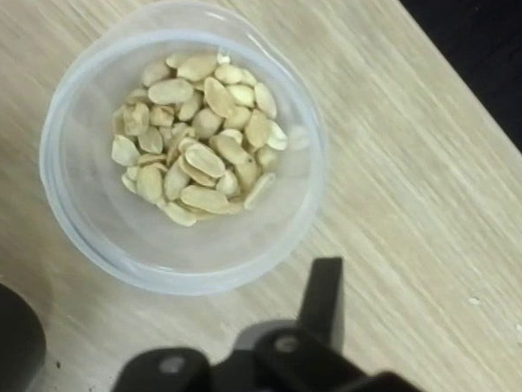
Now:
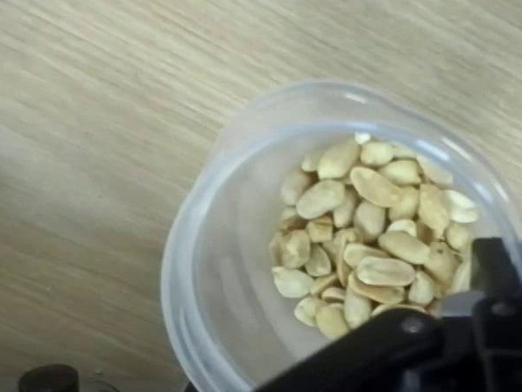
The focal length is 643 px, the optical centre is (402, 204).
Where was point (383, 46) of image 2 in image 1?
[284, 28]
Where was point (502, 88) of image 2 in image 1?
[375, 104]
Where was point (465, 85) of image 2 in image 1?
[344, 90]
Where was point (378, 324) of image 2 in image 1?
on the gripper
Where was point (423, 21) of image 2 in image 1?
[327, 21]
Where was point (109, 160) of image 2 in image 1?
out of view
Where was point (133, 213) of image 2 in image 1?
out of view
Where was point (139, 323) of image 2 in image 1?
out of view
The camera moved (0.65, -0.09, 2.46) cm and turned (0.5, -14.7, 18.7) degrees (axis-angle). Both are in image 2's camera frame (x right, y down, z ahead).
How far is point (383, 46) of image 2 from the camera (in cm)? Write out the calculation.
Same point in image 1: (284, 28)
Lens distortion: small
Corrected for the turn = (284, 28) rotated by (-0.5, 14.7, -18.7) degrees = (400, 58)
Disparity in x = 400 - 383 = 17 px
Pixels from centre = 400 - 402 = -2 px
Depth = (focal length * move right - pixels from centre * move ahead) / disparity = (643 * 0.65 - (-2) * 2.46) / 17 = (417.95 - (-4.92)) / 17 = 422.87 / 17 = 24.9 cm
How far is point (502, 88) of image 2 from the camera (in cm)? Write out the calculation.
Same point in image 1: (375, 104)
Lens distortion: small
Corrected for the turn = (375, 104) rotated by (-0.5, 14.7, -18.7) degrees = (508, 95)
Disparity in y = 95 - 88 = 7 px, too small to triangulate
Depth by eye: about 26.0 cm
